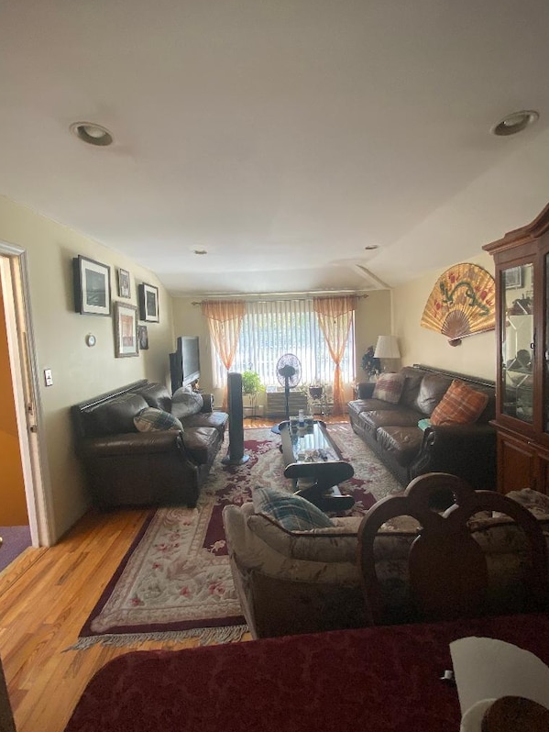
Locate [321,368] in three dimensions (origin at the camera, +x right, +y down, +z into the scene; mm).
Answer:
(824, 36, 6069)

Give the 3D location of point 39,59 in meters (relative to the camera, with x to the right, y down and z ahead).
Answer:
(-0.75, -0.98, 1.10)

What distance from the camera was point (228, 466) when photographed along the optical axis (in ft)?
12.3

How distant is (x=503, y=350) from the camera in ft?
7.26

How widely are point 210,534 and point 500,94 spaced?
2.90 m

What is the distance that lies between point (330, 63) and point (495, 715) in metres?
1.67

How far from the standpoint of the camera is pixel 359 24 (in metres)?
1.01

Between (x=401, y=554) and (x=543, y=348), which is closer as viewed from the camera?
(x=401, y=554)

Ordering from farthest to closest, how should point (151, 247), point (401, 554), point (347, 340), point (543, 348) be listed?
point (347, 340), point (151, 247), point (543, 348), point (401, 554)

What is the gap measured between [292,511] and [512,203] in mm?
2454

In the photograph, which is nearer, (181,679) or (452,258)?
(181,679)

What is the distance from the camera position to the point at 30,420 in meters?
2.37

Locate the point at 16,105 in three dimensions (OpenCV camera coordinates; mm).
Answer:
(-975, -989, 1308)

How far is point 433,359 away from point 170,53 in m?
4.34

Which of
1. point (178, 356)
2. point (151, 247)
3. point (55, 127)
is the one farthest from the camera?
point (178, 356)

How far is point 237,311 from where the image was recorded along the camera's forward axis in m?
5.90

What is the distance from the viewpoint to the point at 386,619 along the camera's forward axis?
98 centimetres

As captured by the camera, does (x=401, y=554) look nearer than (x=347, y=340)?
Yes

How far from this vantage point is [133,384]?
3.85 metres

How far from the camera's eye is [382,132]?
1586 mm

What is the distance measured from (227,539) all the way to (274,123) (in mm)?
1668

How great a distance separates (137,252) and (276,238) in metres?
1.54

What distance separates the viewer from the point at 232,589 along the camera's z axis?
197 cm
